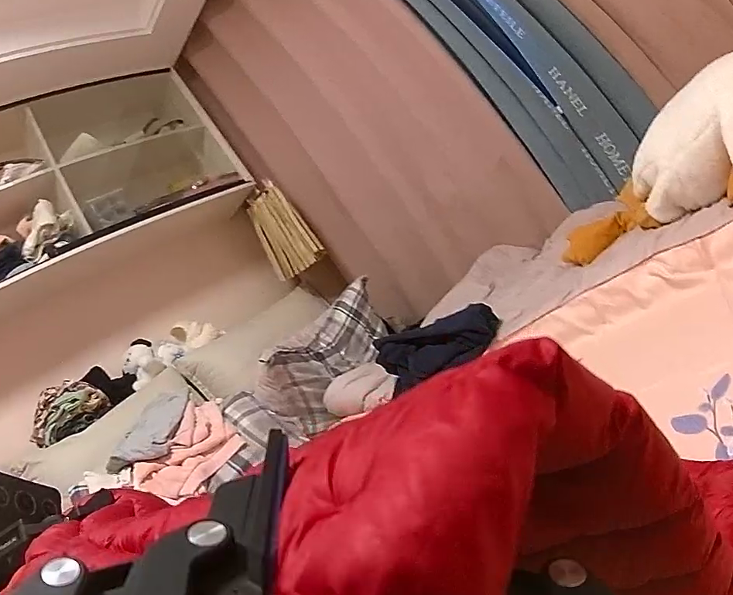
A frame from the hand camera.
The picture puts the point at (x=561, y=215) at a depth of 1.54 m.
Judging by eye, the point at (x=113, y=449) is 1.16 m from the camera.
Of the point at (x=580, y=130) and the point at (x=237, y=131), the one with the larger depth is the point at (x=237, y=131).
A string stretched from the point at (x=561, y=215) to the point at (x=249, y=453) would measure 1.26 m.
The depth of the point at (x=563, y=182) is 1.48 m.
The range from the camera to the point at (x=249, y=453) is 1.21 m.
Along the camera's viewing axis, the point at (x=278, y=497) is 0.08 m out.
